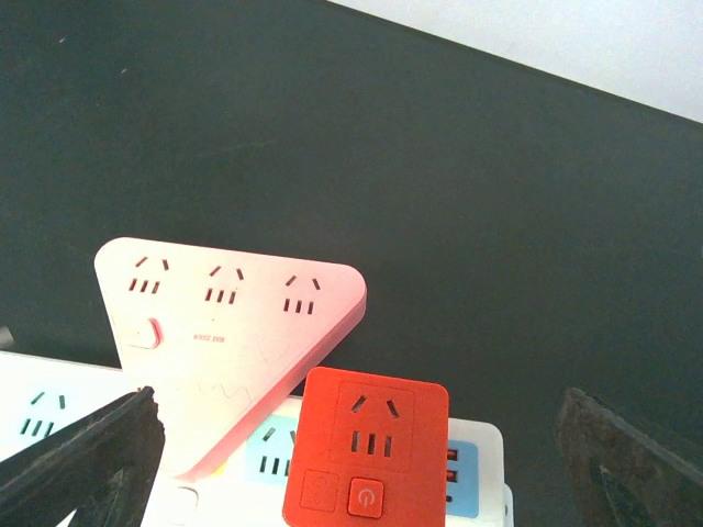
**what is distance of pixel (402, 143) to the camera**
Maybe 14.2 inches.

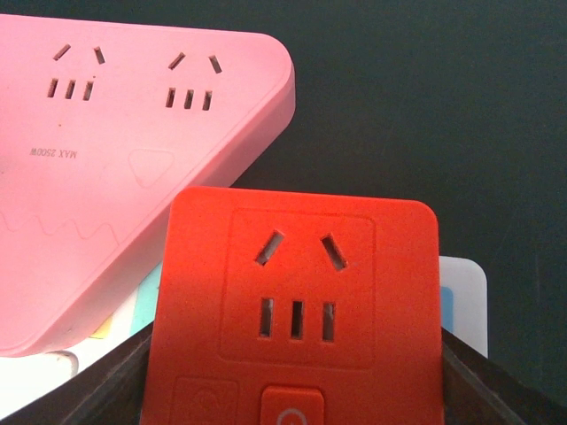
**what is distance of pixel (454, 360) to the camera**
Maybe 2.9 inches.

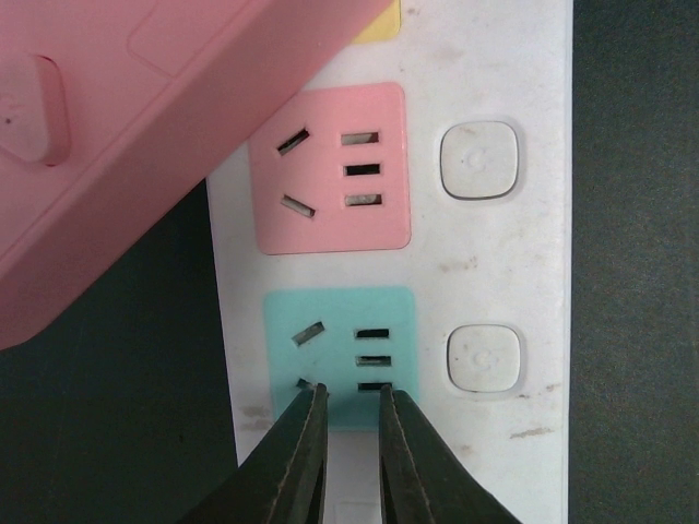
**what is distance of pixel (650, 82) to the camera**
Maybe 4.2 inches.

